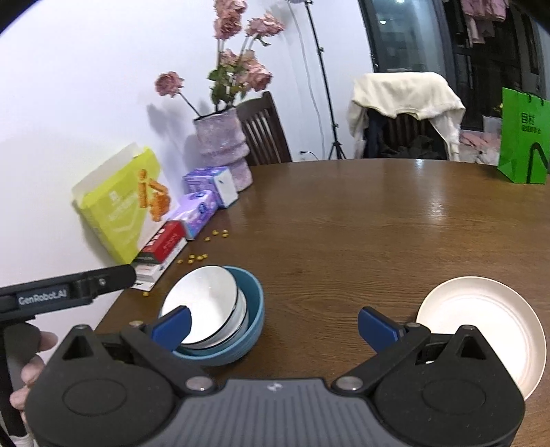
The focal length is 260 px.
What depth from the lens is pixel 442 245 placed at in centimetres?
39.7

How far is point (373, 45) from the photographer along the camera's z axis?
1.390 meters

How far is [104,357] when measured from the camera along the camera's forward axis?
0.058 meters

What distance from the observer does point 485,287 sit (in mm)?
273

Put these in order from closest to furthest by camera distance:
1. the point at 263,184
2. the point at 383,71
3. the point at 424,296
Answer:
the point at 424,296
the point at 263,184
the point at 383,71

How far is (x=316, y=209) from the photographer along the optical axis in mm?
584

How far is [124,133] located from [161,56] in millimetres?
291

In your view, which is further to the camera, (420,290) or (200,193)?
(200,193)

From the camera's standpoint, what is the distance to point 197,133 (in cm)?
64.3

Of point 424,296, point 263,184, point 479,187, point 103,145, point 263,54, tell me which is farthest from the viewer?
point 263,54

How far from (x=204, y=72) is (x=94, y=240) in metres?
0.679

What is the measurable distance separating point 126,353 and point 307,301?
330mm

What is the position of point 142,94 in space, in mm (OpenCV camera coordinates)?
(-350, -404, 518)

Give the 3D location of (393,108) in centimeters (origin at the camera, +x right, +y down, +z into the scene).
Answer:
(65.2, -77.6, 115.9)

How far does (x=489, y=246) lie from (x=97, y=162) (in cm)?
82.1

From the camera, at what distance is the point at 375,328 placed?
0.352 ft

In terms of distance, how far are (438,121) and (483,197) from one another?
3.117 ft

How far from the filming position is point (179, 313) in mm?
117

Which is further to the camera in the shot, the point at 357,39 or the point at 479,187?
the point at 357,39

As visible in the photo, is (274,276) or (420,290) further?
(274,276)

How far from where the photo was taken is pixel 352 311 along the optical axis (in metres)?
0.350

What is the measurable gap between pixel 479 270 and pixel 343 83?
173.4 centimetres

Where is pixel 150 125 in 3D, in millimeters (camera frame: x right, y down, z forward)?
(-332, -325, 562)
